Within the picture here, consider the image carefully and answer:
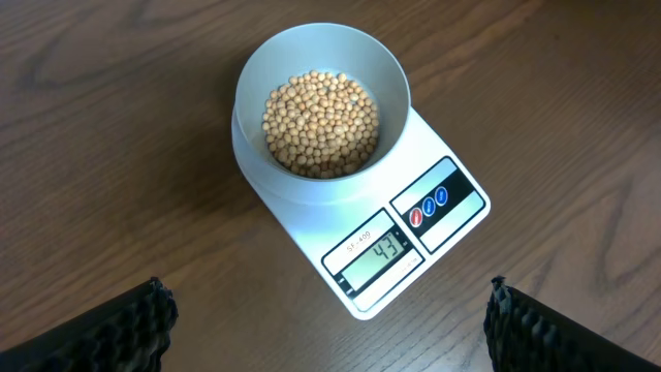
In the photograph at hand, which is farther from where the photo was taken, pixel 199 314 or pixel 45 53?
pixel 45 53

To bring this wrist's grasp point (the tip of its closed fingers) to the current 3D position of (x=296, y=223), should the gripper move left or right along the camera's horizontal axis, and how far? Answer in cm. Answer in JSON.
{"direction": "left", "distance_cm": 2.8}

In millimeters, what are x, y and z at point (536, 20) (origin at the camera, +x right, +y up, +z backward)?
(216, 177, -353)

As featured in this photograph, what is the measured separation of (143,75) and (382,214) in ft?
0.859

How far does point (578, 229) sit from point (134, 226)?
0.391 m

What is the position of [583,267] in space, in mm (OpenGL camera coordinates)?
(218, -70, -290)

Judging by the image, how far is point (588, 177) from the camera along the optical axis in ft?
1.020

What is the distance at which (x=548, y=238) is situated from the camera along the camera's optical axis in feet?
0.969

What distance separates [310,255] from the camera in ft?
0.865

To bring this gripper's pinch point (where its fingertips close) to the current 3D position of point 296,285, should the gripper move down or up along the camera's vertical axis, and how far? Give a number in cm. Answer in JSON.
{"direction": "down", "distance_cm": 4.9}

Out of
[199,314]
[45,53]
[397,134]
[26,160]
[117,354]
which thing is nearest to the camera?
[117,354]

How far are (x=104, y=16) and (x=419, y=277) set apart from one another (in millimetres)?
396

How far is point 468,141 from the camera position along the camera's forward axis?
316 mm

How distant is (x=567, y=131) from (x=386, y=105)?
0.195 metres

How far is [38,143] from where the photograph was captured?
0.984 feet

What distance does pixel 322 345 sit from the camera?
268 millimetres

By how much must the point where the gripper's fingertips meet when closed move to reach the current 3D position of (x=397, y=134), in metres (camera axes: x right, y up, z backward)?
(0.046, 0.070, -0.143)

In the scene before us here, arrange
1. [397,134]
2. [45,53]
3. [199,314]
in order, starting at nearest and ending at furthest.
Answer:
[397,134] → [199,314] → [45,53]

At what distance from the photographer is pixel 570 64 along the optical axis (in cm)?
34.0

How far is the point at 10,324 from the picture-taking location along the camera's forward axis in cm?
26.3

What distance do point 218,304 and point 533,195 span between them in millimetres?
292

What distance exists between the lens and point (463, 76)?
0.332 m

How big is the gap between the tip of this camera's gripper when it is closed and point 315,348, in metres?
0.198

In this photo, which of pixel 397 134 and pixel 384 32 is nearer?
pixel 397 134

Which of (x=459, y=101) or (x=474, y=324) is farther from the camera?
(x=459, y=101)

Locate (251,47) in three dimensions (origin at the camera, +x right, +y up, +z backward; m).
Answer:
(-0.081, 0.138, -0.332)

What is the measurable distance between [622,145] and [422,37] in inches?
8.63
